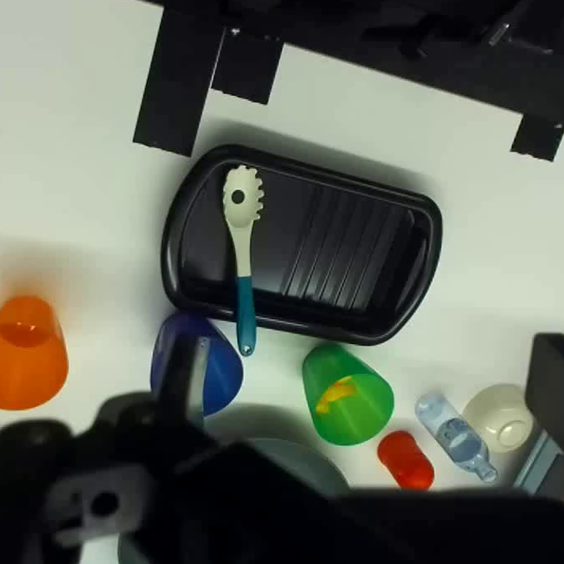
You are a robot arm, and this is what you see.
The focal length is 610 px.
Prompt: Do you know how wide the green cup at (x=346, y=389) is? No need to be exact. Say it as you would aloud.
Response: nine centimetres

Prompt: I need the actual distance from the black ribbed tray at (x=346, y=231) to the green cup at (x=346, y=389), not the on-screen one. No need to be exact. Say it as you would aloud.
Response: fifteen centimetres

